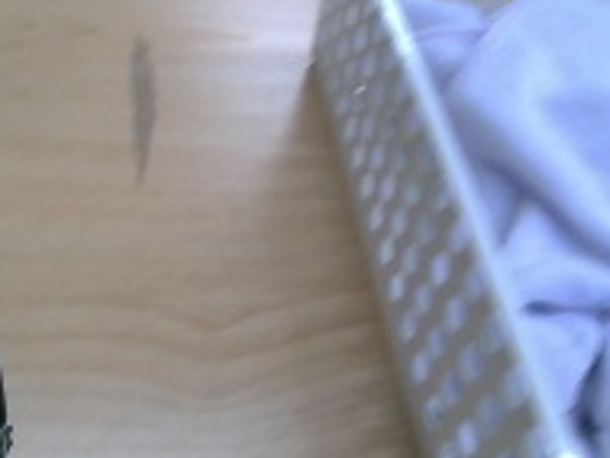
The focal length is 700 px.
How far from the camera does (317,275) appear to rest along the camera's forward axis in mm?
258

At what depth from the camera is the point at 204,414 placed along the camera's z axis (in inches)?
8.43

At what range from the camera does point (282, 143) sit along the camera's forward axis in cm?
29.9

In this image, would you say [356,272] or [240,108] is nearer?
[356,272]

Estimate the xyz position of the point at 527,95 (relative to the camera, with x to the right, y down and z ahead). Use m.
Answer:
(0.079, -0.047, 0.256)

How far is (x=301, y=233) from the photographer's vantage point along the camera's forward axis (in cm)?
26.9

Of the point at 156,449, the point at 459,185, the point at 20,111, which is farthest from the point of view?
the point at 20,111

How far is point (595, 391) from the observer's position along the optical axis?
0.682 feet

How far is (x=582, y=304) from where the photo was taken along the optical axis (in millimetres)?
216

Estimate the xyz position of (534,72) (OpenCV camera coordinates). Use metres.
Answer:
(0.083, -0.057, 0.264)

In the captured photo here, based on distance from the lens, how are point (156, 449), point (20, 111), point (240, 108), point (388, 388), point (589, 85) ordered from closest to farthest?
1. point (156, 449)
2. point (388, 388)
3. point (589, 85)
4. point (20, 111)
5. point (240, 108)

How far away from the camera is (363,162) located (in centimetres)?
26.6

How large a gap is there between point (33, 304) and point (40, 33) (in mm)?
143

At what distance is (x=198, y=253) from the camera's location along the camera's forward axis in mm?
253

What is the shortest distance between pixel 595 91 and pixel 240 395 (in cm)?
16.3

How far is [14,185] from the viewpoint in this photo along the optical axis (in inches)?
10.04

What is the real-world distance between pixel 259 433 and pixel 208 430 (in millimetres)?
16

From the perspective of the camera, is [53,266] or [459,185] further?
[53,266]

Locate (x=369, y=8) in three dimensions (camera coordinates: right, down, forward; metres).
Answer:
(0.022, -0.075, 0.246)

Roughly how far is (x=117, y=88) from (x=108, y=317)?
0.114 meters

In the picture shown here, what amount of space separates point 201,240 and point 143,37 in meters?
0.119

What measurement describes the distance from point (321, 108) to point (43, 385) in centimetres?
17.3
